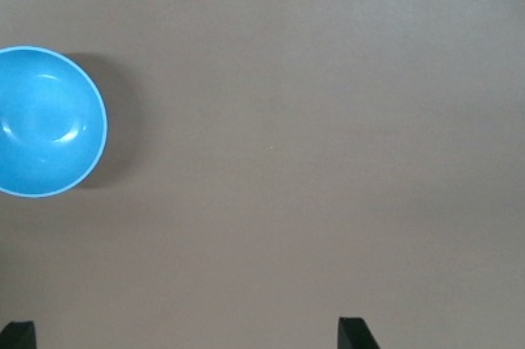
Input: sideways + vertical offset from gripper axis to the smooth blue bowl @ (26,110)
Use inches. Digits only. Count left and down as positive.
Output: 7.0, -2.3
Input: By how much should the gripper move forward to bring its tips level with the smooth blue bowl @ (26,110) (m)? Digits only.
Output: 0.328
